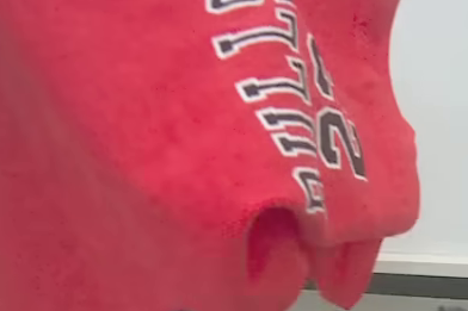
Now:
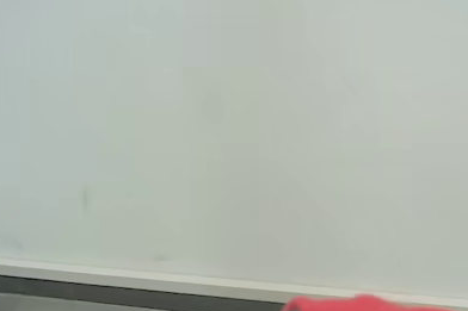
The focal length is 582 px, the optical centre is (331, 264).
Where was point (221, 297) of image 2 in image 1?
hidden
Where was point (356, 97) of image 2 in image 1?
hidden
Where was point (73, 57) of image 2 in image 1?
hidden
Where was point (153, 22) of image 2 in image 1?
out of view
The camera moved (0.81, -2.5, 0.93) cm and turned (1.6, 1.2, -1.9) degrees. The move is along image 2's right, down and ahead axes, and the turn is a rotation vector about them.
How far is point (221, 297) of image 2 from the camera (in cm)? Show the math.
In image 1: hidden, so can't triangulate
Depth ≈ 79.8 cm
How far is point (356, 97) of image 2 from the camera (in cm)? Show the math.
In image 1: hidden, so can't triangulate
Depth ≈ 56.8 cm
